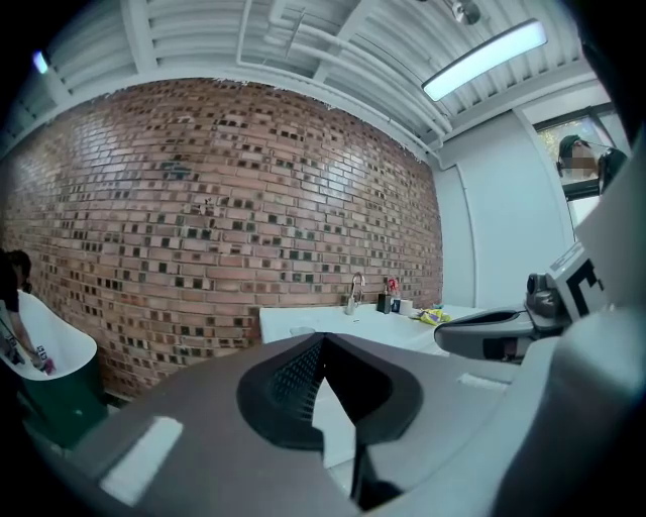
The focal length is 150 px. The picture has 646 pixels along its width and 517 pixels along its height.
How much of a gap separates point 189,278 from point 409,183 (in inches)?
74.97

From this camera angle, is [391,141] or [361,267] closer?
[361,267]

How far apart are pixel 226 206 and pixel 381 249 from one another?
102.5 centimetres

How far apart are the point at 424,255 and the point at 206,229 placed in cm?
172.5

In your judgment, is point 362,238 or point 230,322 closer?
point 230,322

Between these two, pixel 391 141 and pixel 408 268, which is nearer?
pixel 408 268

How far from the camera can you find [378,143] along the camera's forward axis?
1.208 meters

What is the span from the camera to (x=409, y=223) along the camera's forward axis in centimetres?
126.3

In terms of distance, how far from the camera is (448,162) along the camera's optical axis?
1.455 m

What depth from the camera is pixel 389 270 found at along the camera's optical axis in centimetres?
110.5

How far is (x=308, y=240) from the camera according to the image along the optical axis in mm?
853

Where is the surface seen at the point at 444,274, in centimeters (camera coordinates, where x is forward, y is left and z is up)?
(150.0, -142.4, -19.0)

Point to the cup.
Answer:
(303, 330)

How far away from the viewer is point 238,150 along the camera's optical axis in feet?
2.329

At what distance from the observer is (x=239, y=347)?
2.165 ft

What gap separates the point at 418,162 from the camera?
151.6 centimetres

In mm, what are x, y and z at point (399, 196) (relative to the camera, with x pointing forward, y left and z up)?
(1236, -689, 557)

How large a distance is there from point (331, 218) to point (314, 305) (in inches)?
20.95
